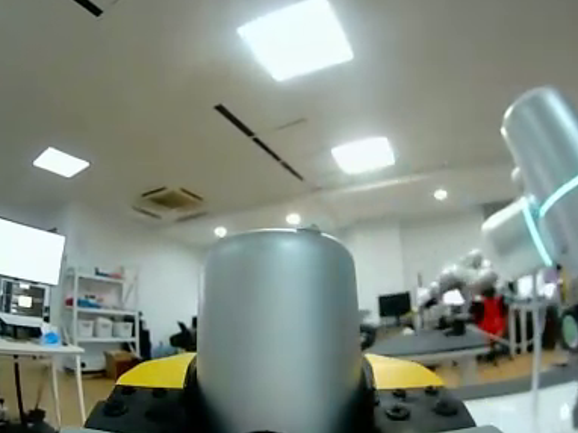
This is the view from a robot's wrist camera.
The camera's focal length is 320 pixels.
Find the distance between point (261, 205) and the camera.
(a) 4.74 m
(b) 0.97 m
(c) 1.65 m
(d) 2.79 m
a
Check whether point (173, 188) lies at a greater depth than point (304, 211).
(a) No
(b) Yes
a
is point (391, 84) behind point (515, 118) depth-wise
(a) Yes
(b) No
a
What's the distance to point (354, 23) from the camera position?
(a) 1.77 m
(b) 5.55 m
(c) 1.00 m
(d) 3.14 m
a
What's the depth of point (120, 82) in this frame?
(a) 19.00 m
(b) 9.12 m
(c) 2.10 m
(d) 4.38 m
c
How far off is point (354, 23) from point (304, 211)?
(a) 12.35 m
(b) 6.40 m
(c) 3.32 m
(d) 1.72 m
c
